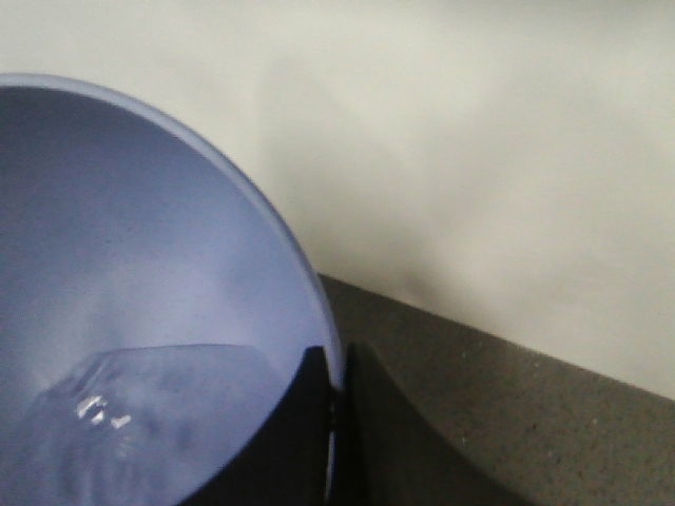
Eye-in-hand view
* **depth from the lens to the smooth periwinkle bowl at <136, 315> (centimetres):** 15.1
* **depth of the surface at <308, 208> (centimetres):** 39.3
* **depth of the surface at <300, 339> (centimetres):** 13.5
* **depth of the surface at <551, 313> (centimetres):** 36.1
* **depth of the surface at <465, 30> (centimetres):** 25.9
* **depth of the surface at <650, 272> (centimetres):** 30.6
